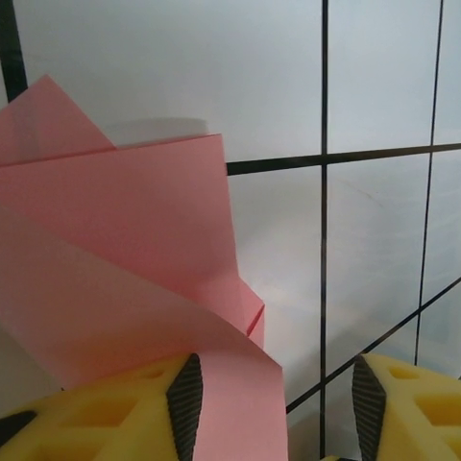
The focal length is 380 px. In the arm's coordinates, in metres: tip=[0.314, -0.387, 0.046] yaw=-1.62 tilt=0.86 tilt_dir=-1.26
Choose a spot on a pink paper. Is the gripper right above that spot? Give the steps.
Pink paper: at (111, 250)
Where the gripper would land: (225, 344)
Gap right in the image ≈ -0.024 m
Gap up in the image ≈ 0.030 m
Image right, in the arm's axes = (cos(yaw), sin(yaw)) = (cos(-1.62), sin(-1.62)) = (-0.049, -0.999)
Image up, in the arm's axes = (-sin(yaw), cos(yaw)) = (0.999, -0.049)
Move = gap right × image right + gap up × image up = -0.024 × (-0.049, -0.999) + 0.030 × (0.999, -0.049) = (0.031, 0.023) m
New position = tip + move = (0.314, -0.387) + (0.031, 0.023) = (0.345, -0.364) m
Distance to move = √(0.031² + 0.023²) = 0.039 m
Lined up (within 0.02 m)? 0.039 ≥ 0.02, so no
